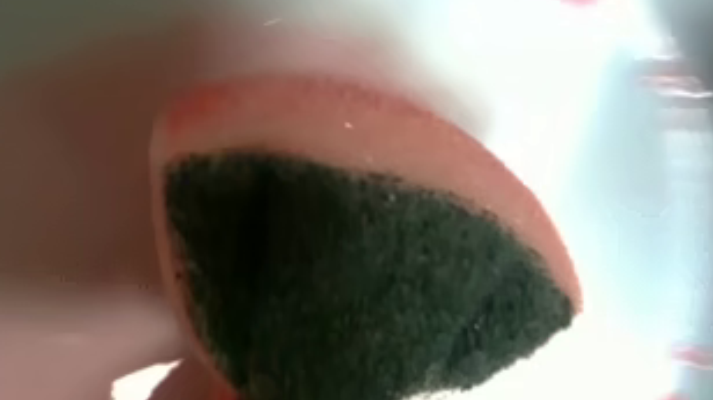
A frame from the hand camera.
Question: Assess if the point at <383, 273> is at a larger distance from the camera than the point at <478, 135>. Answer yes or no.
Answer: No

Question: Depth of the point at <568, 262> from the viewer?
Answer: Roughly 11.9 centimetres

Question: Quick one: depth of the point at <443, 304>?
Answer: Roughly 8.2 centimetres

